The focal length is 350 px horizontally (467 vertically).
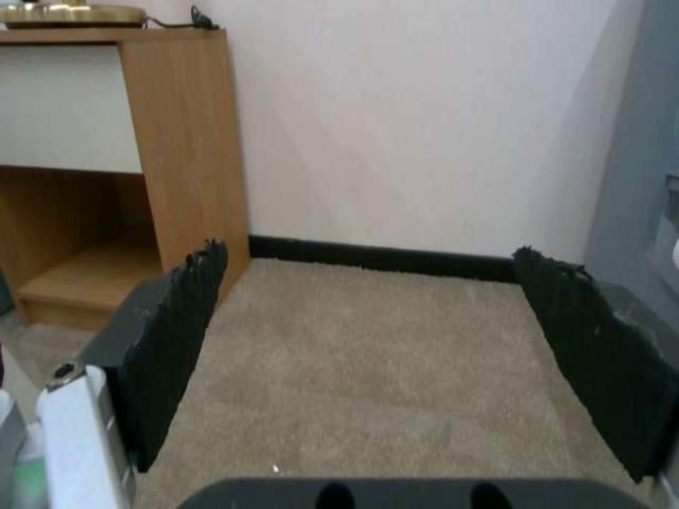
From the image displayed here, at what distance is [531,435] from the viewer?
533mm

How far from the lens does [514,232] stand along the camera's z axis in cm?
81.0

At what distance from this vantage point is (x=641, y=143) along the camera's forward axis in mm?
596

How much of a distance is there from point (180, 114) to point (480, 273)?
723 millimetres

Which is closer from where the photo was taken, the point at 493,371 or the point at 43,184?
the point at 493,371

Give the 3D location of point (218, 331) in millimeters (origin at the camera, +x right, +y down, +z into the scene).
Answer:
(-259, 123, 732)

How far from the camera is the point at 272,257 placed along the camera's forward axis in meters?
0.953

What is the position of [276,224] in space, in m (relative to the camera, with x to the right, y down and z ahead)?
(-0.172, -0.063, 0.933)

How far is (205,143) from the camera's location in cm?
71.9

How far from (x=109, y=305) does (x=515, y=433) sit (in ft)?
2.537

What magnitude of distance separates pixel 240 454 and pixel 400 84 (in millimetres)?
635

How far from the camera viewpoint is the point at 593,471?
1.605 feet

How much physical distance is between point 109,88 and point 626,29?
916 millimetres

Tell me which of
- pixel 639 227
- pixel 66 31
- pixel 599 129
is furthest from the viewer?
pixel 599 129

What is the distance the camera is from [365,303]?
799 millimetres

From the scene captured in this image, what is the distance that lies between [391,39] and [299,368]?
55.0 cm

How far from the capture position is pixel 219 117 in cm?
76.8

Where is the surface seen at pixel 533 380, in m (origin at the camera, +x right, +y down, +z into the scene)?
(0.353, 0.171, 0.616)

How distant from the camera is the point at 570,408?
1.867ft

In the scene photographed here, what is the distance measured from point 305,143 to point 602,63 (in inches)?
24.87

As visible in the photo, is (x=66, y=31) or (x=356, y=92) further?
(x=356, y=92)

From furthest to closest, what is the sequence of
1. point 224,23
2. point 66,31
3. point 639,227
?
point 224,23
point 639,227
point 66,31
